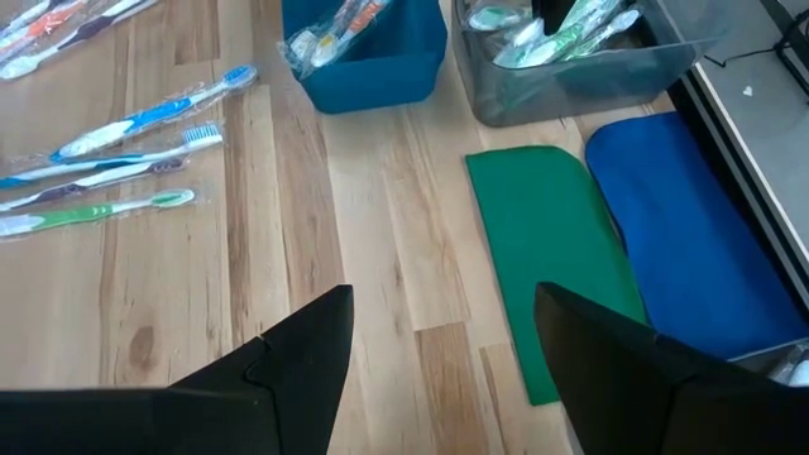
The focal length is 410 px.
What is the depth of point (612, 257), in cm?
31.8
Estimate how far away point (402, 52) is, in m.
0.392
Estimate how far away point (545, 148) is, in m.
0.354
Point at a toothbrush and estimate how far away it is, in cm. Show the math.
Location: (164, 114)
Edges: (53, 161), (257, 72)
Size in the image = sqrt((257 - 53)^2 + (161 - 72)^2) = 223 px
Physical size ≈ 18.5 cm
Distance from the camera = focal length * physical size / size in the image = 410 * 18.5 / 223 = 34.0 cm
